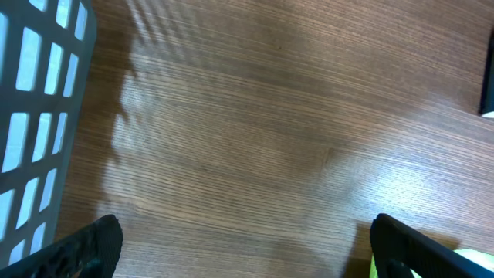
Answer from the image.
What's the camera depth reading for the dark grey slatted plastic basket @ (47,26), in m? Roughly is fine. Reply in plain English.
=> Roughly 0.14 m.
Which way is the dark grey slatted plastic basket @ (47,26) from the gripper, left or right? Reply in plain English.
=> Pretty sure it's left.
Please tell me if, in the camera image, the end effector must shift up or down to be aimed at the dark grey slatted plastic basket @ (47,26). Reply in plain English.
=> The gripper should go up.
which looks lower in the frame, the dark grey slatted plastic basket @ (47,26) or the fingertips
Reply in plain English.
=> In the frame, the fingertips appear lower than the dark grey slatted plastic basket @ (47,26).
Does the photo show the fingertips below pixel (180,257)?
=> No.
